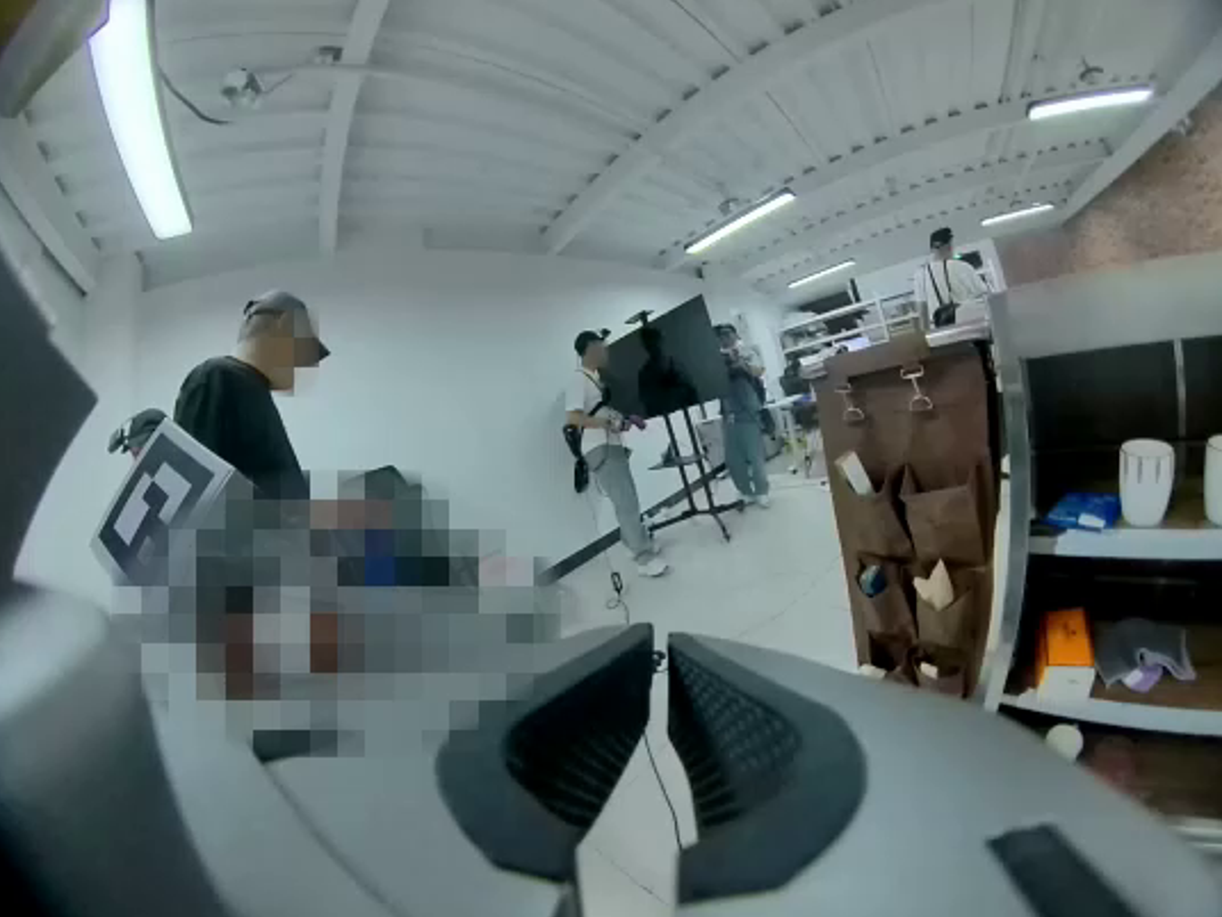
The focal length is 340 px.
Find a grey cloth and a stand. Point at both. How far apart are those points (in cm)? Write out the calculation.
Grey cloth: at (739, 434), depth ~ 273.1 cm
Stand: at (714, 512), depth ~ 264.9 cm
Difference across the image ~ 65.2 cm
Depth difference = 273.1 - 264.9 = 8.2 cm
Straight-line distance = sqrt(difference across the image**2 + depth difference**2) = sqrt(65.2**2 + 8.2**2) = 65.7 cm
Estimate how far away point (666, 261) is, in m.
3.658
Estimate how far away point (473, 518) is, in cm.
214.1
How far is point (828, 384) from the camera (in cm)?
49.2
